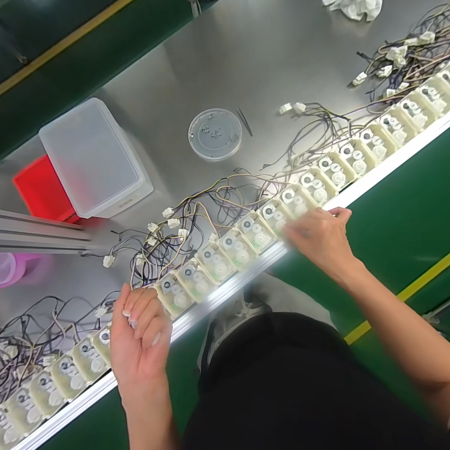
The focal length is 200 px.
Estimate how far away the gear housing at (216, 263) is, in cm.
40.0
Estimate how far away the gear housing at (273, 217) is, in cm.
40.9
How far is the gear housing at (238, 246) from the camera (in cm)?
40.2
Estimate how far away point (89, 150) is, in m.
0.502
